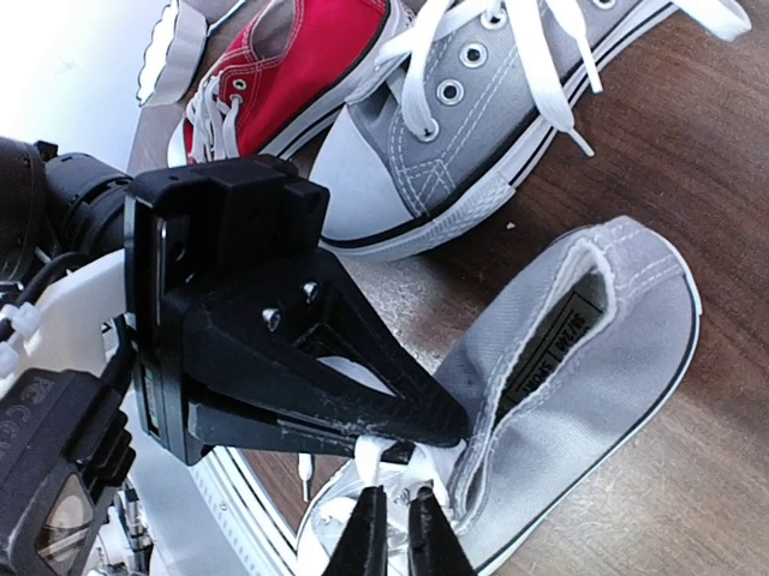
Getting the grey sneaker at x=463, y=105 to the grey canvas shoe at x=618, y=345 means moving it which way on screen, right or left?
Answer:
Right.
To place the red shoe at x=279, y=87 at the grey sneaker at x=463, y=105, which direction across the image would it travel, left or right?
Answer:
Right.
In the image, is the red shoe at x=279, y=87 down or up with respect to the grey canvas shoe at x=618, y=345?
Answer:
Up.
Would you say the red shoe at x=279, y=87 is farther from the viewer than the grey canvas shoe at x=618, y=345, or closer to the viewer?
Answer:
Farther.
